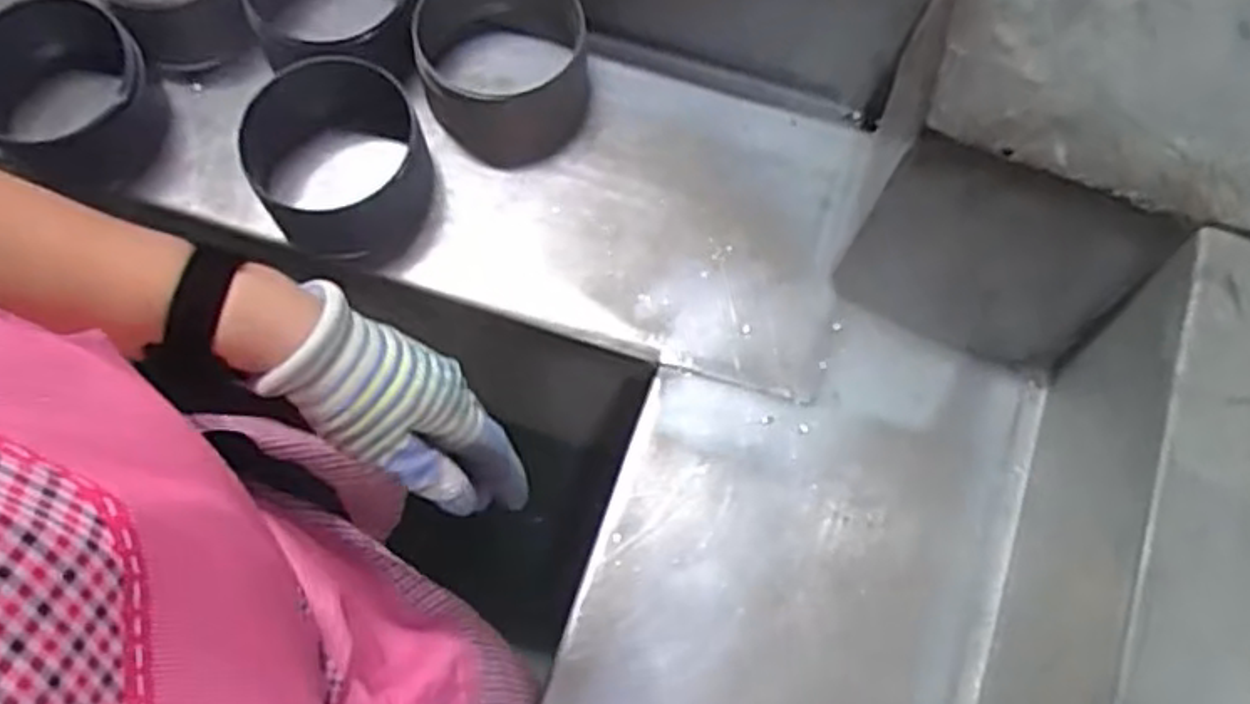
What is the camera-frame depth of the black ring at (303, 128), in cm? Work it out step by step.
Edge pixels: (337, 58), (337, 267)
Physical size parallel to the image plane ≈ 16.1 cm
Apparent size = 267 − 58 = 209 px
Focal length ≈ 990 px
Depth = focal length × physical size / apparent size = 990 × 16.1 / 209 = 76.3 cm
